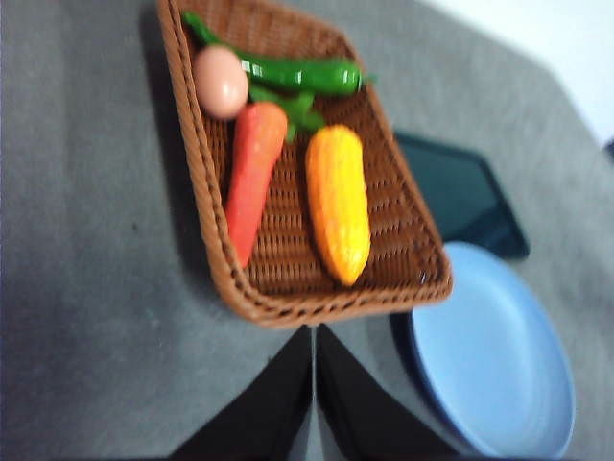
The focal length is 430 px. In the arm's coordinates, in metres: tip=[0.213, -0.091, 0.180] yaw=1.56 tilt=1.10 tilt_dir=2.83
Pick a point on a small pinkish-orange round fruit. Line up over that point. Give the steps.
Small pinkish-orange round fruit: at (222, 81)
Spot straight below the gripper: (165, 450)
Error right in the picture ≈ -0.024 m (measured parallel to the ground, though from here the point appears right of the landing spot)
Error up in the picture ≈ 0.239 m
Picture right, in the arm's axes = (cos(yaw), sin(yaw)) = (cos(1.56), sin(1.56)) = (0.011, 1.000)
Picture up, in the arm's axes = (-sin(yaw), cos(yaw)) = (-1.000, 0.011)
Move = error right * picture right + error up * picture up = -0.024 * (0.011, 1.000) + 0.239 * (-1.000, 0.011) = (-0.239, -0.021) m
Goal = tip + move = (0.213, -0.091) + (-0.239, -0.021) = (-0.026, -0.112) m
Length of the move = sqrt((-0.239)^2 + (-0.021)^2) = 0.240 m
Lined up to begin with (within 0.02 m)? 0.240 >= 0.02, so no
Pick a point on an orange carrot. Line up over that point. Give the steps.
Orange carrot: at (251, 177)
Spot straight below the gripper: (165, 450)
Error right in the picture ≈ 0.012 m
Error up in the picture ≈ 0.166 m
Picture right, in the arm's axes = (cos(yaw), sin(yaw)) = (cos(1.56), sin(1.56)) = (0.011, 1.000)
Picture up, in the arm's axes = (-sin(yaw), cos(yaw)) = (-1.000, 0.011)
Move = error right * picture right + error up * picture up = 0.012 * (0.011, 1.000) + 0.166 * (-1.000, 0.011) = (-0.166, 0.014) m
Goal = tip + move = (0.213, -0.091) + (-0.166, 0.014) = (0.047, -0.077) m
Length of the move = sqrt((-0.166)^2 + 0.014^2) = 0.167 m
Lined up to begin with (within 0.02 m)? 0.167 >= 0.02, so no
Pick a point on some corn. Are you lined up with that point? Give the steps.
Corn: at (338, 202)
Spot straight below the gripper: (165, 450)
Error right in the picture ≈ 0.079 m
Error up in the picture ≈ 0.165 m
Picture right, in the arm's axes = (cos(yaw), sin(yaw)) = (cos(1.56), sin(1.56)) = (0.011, 1.000)
Picture up, in the arm's axes = (-sin(yaw), cos(yaw)) = (-1.000, 0.011)
Move = error right * picture right + error up * picture up = 0.079 * (0.011, 1.000) + 0.165 * (-1.000, 0.011) = (-0.164, 0.081) m
Goal = tip + move = (0.213, -0.091) + (-0.164, 0.081) = (0.049, -0.010) m
Length of the move = sqrt((-0.164)^2 + 0.081^2) = 0.183 m
Lined up (within 0.02 m)? 0.183 >= 0.02, so no
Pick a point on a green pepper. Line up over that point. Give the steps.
Green pepper: at (298, 73)
Spot straight below the gripper: (165, 450)
Error right in the picture ≈ 0.042 m
Error up in the picture ≈ 0.300 m
Picture right, in the arm's axes = (cos(yaw), sin(yaw)) = (cos(1.56), sin(1.56)) = (0.011, 1.000)
Picture up, in the arm's axes = (-sin(yaw), cos(yaw)) = (-1.000, 0.011)
Move = error right * picture right + error up * picture up = 0.042 * (0.011, 1.000) + 0.300 * (-1.000, 0.011) = (-0.300, 0.045) m
Goal = tip + move = (0.213, -0.091) + (-0.300, 0.045) = (-0.087, -0.046) m
Length of the move = sqrt((-0.300)^2 + 0.045^2) = 0.303 m
Lined up to begin with (within 0.02 m)? 0.303 >= 0.02, so no
